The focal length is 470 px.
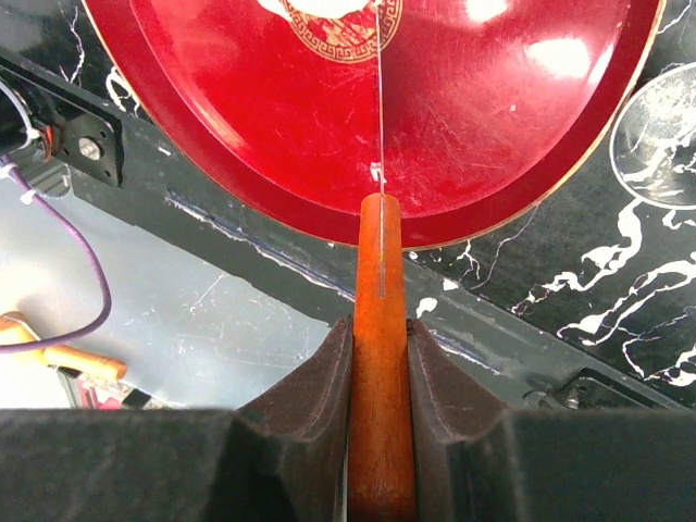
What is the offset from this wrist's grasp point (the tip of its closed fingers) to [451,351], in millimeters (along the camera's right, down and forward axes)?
(83, 58, 243)

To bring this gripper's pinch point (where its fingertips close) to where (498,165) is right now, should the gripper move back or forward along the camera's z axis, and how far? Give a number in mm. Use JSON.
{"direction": "forward", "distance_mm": 104}

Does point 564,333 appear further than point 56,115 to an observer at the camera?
No

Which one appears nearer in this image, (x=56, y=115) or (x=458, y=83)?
(x=458, y=83)

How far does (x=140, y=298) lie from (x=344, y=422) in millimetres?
508

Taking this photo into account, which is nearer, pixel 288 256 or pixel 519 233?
pixel 519 233

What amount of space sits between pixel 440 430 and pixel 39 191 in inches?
21.06

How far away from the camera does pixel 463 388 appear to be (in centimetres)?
8.7

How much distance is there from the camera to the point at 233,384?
60.2 cm

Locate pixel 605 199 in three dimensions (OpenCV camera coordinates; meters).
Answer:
(0.149, -0.036, 0.260)

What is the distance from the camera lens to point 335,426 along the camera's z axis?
0.080m

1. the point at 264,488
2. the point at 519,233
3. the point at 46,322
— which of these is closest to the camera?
the point at 264,488

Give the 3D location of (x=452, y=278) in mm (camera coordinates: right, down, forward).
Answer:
(78, 13, 345)

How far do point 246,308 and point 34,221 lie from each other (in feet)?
0.833

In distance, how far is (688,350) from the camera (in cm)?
30.2

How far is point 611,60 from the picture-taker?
0.199 m

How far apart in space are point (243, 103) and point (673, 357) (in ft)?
1.112

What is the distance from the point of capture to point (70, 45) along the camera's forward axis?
347 millimetres

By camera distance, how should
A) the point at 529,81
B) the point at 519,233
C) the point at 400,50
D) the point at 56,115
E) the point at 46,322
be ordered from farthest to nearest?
the point at 46,322
the point at 56,115
the point at 519,233
the point at 400,50
the point at 529,81

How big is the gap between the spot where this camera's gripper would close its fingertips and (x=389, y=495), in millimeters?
65

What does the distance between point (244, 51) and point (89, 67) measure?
14.2 cm

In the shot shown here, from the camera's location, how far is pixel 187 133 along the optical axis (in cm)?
31.6

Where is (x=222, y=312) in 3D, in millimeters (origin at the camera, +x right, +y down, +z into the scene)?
(-128, 54, 500)

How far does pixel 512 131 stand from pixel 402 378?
17.7 centimetres

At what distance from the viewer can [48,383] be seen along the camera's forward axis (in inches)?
32.41

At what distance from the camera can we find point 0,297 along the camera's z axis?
0.707m

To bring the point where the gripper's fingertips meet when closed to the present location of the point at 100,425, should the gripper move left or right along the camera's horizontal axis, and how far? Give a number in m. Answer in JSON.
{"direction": "left", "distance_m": 0.023}
